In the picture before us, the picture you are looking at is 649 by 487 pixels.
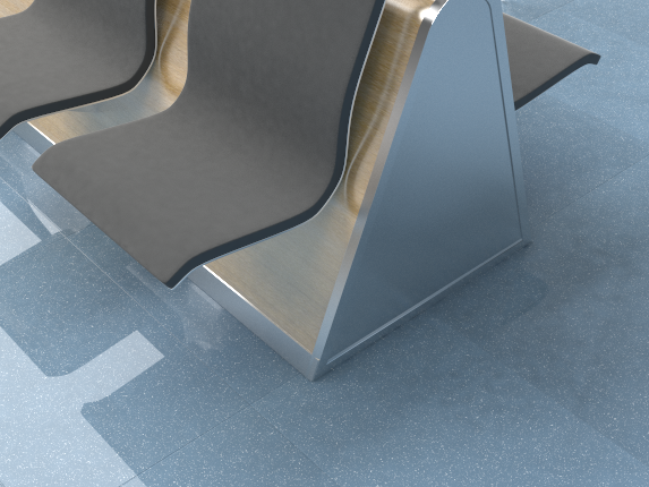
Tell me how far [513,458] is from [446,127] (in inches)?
26.3

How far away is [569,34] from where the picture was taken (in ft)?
11.1

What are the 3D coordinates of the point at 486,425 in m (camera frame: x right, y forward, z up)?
(0.33, 2.06, -0.37)

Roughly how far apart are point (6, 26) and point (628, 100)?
5.94 ft

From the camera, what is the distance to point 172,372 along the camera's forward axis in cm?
215

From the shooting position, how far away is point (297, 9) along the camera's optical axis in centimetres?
194

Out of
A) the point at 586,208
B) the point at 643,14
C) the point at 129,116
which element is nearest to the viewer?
the point at 129,116

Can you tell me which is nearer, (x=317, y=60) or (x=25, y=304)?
(x=317, y=60)

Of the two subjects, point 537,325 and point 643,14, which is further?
point 643,14

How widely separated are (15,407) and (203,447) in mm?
413

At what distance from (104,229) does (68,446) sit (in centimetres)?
45

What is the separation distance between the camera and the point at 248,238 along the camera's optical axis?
189 centimetres

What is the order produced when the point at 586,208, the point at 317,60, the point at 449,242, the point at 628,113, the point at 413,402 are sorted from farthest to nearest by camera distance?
the point at 628,113, the point at 586,208, the point at 449,242, the point at 413,402, the point at 317,60

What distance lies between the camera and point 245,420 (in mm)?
2048

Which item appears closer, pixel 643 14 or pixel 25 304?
pixel 25 304

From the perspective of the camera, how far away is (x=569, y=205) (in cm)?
265

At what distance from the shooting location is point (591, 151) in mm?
2851

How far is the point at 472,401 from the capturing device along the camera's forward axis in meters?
2.11

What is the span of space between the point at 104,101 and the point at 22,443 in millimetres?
949

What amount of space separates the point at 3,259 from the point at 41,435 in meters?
0.59

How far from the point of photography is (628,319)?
2.31 metres

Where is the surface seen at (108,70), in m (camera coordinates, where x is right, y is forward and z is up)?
(-0.52, 2.39, 0.41)

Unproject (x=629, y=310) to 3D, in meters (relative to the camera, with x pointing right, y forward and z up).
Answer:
(0.70, 2.34, -0.16)
